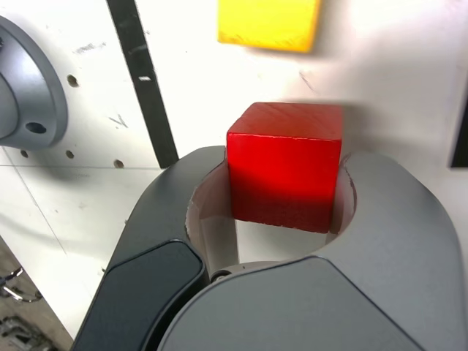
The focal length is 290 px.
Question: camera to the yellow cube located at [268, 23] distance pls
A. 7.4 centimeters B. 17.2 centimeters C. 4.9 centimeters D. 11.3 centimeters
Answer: D

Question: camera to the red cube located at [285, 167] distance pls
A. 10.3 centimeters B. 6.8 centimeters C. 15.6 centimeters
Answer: A

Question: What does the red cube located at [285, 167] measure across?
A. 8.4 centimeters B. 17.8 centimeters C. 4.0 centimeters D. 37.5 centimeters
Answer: C

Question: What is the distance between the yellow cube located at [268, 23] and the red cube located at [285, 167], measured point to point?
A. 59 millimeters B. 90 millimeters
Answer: A

